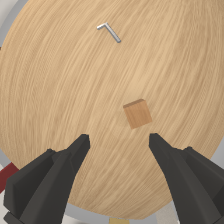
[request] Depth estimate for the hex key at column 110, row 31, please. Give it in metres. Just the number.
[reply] 0.160
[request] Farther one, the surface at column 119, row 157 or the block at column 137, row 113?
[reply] surface at column 119, row 157
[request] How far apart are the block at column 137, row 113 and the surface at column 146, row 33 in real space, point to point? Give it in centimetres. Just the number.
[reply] 17.2
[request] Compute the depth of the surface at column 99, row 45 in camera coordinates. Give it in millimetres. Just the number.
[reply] 176
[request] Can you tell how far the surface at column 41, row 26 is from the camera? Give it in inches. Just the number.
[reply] 6.7
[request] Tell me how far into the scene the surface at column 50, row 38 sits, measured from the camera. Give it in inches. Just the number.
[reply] 7.0
